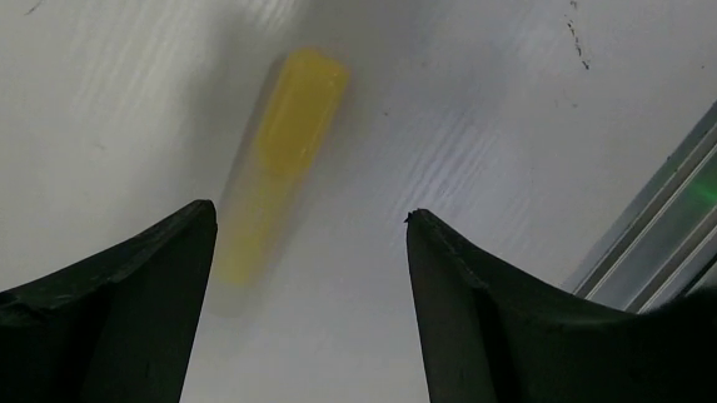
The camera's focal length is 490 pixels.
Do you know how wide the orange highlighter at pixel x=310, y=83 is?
I'd say 25 millimeters.
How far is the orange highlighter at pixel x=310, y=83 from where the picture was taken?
The depth is 182 millimeters.
